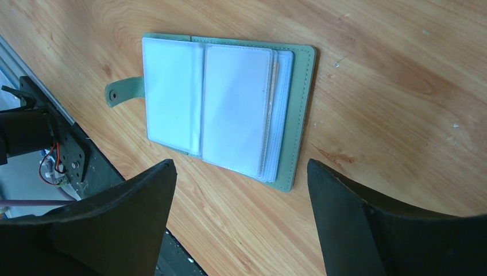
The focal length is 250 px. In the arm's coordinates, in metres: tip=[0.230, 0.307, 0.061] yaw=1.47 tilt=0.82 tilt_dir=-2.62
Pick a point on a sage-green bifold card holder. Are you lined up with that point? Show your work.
Sage-green bifold card holder: at (224, 87)
Where the gripper would land, going straight down: (261, 150)
Error right in the picture ~ -0.030 m
Error up in the picture ~ 0.044 m
Picture right, in the arm's axes = (cos(yaw), sin(yaw)) = (cos(1.47), sin(1.47)) = (0.101, 0.995)
Picture up, in the arm's axes = (-sin(yaw), cos(yaw)) = (-0.995, 0.101)
Move = error right * picture right + error up * picture up = -0.030 * (0.101, 0.995) + 0.044 * (-0.995, 0.101) = (-0.047, -0.025) m
Target = tip + move = (0.230, 0.307) + (-0.047, -0.025) = (0.183, 0.282) m
Length of the move = sqrt((-0.047)**2 + (-0.025)**2) = 0.053 m
Lined up (within 0.02 m)? 0.053 >= 0.02, so no
